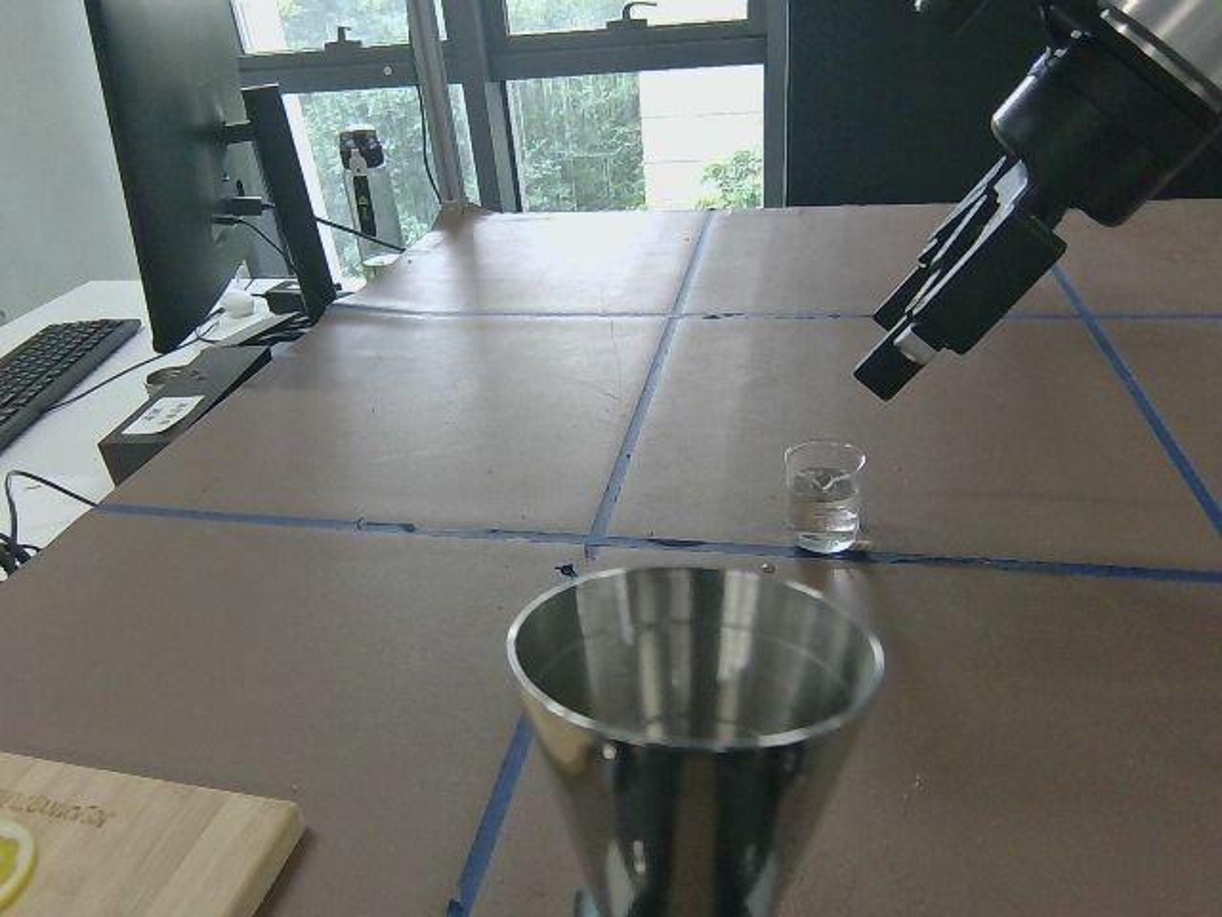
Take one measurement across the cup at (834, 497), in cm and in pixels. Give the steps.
Physical size ≈ 4.5 cm
Endpoints: (787, 497), (860, 497)
Size in the image = 860 − 787 = 73 px
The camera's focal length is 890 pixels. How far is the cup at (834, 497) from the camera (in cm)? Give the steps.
Distance from the camera = focal length × physical size / size in the image = 890 × 4.5 / 73 = 54.9 cm
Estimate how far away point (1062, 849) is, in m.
0.382
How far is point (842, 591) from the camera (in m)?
0.539
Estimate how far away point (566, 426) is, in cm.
74.3
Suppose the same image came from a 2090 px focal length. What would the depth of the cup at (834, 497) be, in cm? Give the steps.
Distance from the camera = focal length × physical size / size in the image = 2090 × 4.5 / 73 = 128.8 cm
